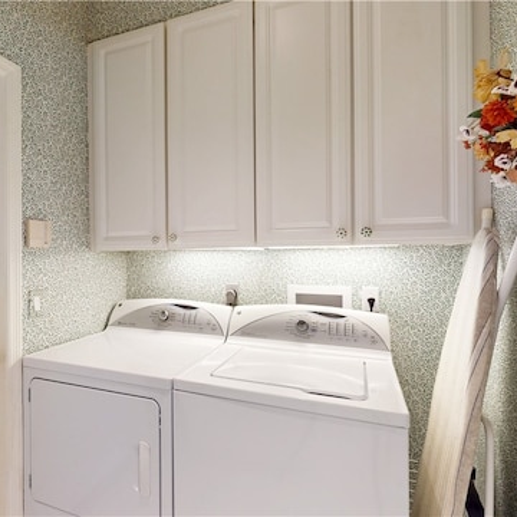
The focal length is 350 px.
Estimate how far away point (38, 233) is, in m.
1.571
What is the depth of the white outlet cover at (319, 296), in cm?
172.8
